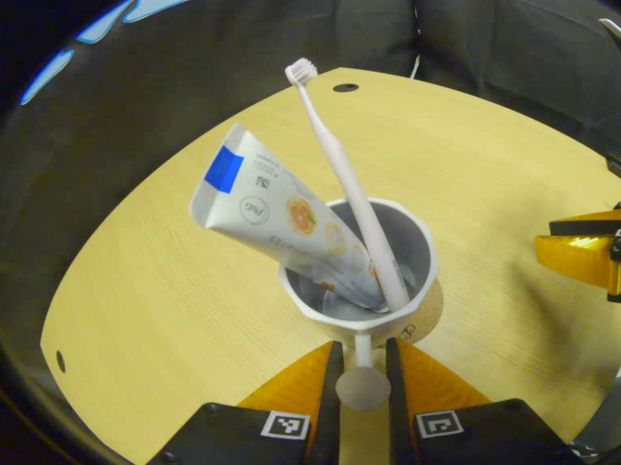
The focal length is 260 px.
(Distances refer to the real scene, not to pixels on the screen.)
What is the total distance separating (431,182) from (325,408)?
0.288 m

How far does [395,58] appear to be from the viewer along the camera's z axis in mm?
638

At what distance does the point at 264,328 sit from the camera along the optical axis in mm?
224

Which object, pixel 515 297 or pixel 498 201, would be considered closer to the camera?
pixel 515 297

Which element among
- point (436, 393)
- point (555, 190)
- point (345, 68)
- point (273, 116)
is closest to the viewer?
point (436, 393)

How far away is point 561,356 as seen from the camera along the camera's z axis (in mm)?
123

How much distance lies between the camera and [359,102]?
42.6 centimetres

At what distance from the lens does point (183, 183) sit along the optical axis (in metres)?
0.392

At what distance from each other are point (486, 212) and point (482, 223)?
0.76 inches

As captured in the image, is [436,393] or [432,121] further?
[432,121]

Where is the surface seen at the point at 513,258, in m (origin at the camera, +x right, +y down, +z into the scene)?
(0.204, 0.030, 0.199)

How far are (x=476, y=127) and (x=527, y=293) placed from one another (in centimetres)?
31.8

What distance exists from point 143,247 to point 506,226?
48.5 centimetres

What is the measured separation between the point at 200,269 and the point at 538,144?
21.94 inches

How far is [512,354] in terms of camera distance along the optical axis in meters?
0.149

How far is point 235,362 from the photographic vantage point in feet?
0.691

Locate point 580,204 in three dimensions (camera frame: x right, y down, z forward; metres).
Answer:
(0.360, -0.049, 0.198)

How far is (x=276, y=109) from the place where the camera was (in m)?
0.471

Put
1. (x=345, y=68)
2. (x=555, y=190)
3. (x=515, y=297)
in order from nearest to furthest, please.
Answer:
(x=515, y=297) → (x=555, y=190) → (x=345, y=68)

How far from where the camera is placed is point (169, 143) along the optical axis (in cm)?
47.1

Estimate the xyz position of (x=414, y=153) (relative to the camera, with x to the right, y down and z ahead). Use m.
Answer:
(0.137, -0.126, 0.313)

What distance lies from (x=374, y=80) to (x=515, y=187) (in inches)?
17.39

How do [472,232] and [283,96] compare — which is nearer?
[472,232]
